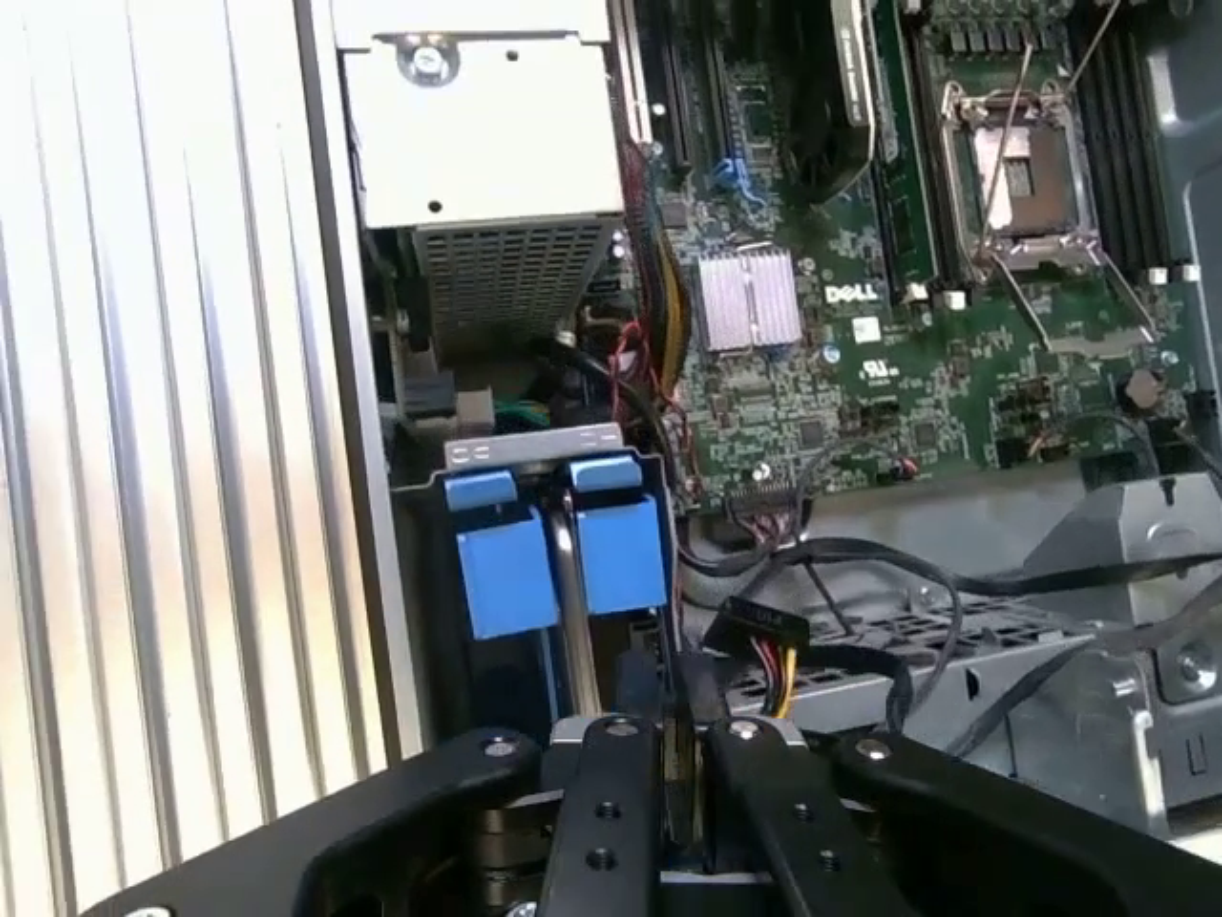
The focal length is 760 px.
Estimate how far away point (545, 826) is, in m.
0.101
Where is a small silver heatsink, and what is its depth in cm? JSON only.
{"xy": [749, 295], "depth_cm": 34.1}
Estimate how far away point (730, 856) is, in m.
0.099
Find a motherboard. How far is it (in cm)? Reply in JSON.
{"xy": [927, 276], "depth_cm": 33.6}
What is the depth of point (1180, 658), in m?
0.286
